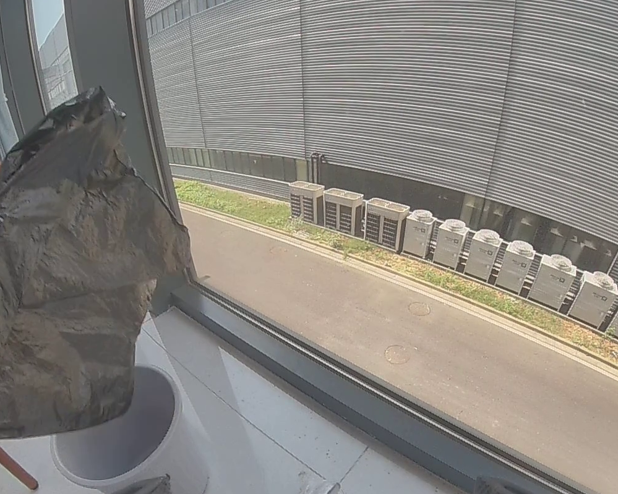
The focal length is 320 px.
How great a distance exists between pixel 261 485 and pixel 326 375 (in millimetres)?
281

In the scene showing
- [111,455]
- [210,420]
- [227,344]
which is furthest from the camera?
[227,344]

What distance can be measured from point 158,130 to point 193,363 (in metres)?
0.647

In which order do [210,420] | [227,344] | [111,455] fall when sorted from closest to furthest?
[111,455], [210,420], [227,344]

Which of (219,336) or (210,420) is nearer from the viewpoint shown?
(210,420)

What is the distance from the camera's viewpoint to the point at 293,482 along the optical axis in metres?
0.508

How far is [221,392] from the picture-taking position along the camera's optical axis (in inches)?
28.19

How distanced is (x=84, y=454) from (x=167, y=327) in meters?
0.556

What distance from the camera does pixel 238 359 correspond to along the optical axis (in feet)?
2.667

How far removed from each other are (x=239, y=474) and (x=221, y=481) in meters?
0.038

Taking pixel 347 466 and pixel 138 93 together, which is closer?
pixel 347 466

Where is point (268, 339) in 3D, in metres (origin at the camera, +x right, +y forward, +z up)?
(-0.106, 0.802, -0.236)

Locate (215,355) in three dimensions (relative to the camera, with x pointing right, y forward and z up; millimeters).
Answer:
(-261, 830, -290)

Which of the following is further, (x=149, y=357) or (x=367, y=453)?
(x=149, y=357)

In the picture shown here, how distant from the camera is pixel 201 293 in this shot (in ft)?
3.276

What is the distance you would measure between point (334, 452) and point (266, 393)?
0.738 ft

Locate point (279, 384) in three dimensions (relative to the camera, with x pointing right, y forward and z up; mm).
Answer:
(-74, 733, -332)

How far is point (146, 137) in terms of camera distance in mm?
840

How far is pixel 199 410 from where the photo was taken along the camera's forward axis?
66.9 cm

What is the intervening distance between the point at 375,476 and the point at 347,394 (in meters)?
0.184

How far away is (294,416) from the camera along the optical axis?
649 millimetres

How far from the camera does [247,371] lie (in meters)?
0.773

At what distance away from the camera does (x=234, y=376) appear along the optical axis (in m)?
0.760
